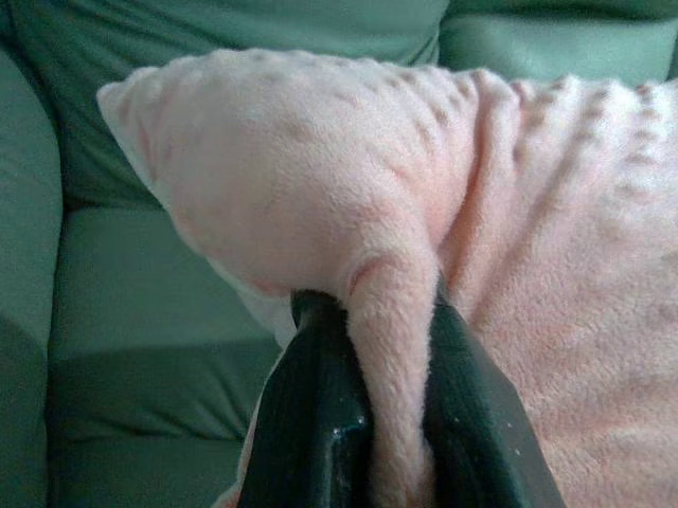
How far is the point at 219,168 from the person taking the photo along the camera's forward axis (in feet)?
0.316

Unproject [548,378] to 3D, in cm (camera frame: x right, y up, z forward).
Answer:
(4.2, -2.5, 8.8)

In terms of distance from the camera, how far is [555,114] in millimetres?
141

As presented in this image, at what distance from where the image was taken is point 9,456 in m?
0.257

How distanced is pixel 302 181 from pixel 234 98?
4.0cm

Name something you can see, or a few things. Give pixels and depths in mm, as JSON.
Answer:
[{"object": "pillow", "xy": [392, 318], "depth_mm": 61}]

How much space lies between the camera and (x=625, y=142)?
137 millimetres

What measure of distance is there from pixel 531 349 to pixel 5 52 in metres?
0.504

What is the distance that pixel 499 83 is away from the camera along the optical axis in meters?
0.143

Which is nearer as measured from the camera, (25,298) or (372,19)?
(25,298)

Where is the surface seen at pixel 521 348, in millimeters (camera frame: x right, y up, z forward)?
(38, -19, 92)

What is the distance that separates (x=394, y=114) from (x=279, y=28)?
0.374 m

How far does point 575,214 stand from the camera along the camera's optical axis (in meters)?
0.117

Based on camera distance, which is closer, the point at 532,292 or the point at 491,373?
the point at 491,373

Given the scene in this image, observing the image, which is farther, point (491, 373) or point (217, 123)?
point (217, 123)

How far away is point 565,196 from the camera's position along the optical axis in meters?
0.120

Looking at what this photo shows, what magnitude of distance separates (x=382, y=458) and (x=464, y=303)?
47 millimetres

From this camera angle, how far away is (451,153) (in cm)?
11.7
